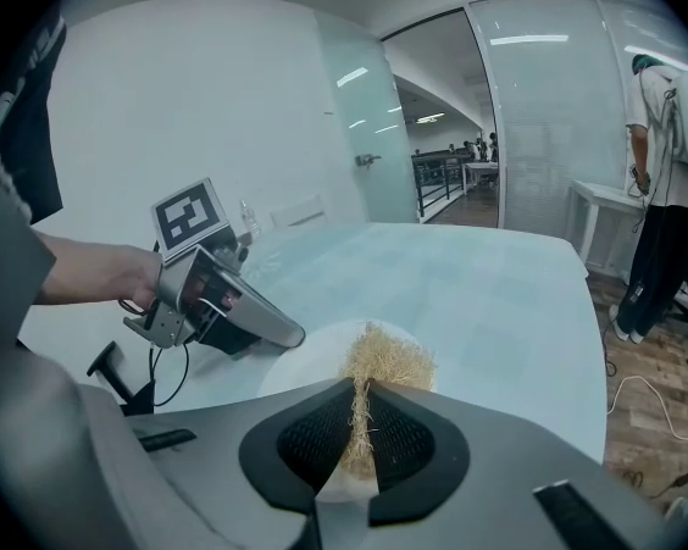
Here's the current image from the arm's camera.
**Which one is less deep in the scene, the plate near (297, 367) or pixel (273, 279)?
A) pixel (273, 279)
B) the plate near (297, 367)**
B) the plate near (297, 367)

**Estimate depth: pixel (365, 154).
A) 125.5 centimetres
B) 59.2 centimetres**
A) 125.5 centimetres

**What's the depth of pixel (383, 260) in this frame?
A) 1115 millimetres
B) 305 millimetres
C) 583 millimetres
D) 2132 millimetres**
B) 305 millimetres

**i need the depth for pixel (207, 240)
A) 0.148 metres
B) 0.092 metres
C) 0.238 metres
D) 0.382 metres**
A) 0.148 metres

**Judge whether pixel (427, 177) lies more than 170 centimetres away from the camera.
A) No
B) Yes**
B) Yes

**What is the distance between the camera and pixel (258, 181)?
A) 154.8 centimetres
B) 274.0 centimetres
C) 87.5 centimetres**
C) 87.5 centimetres

